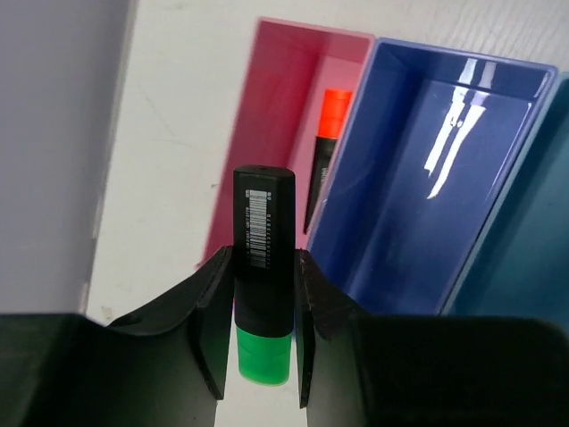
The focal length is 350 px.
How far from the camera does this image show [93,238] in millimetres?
477

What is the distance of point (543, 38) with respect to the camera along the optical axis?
18.8cm

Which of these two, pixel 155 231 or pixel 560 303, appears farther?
pixel 155 231

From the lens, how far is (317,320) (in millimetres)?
75

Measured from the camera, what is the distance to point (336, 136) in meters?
0.234

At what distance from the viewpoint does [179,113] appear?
0.343m

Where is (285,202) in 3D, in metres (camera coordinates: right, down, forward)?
(0.000, -0.004, 0.127)

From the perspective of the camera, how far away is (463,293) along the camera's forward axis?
21.7 centimetres

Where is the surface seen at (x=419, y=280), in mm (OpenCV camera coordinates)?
(89, 45, 232)

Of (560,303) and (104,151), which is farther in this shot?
(104,151)

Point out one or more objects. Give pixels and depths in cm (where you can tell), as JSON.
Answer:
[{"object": "magenta-pink tray", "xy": [268, 116], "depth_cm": 23.3}, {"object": "green-capped highlighter", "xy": [264, 223], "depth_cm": 12.9}, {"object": "orange-capped highlighter", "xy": [322, 163]}]

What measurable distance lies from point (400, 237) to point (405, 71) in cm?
10.4

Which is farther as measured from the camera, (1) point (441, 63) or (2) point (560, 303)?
(2) point (560, 303)

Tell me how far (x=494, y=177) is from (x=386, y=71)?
89 millimetres

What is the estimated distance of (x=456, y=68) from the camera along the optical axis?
17.1 centimetres

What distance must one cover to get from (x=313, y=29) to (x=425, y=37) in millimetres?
80

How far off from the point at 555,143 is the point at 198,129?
27.1 cm

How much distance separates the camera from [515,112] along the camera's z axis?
0.638ft
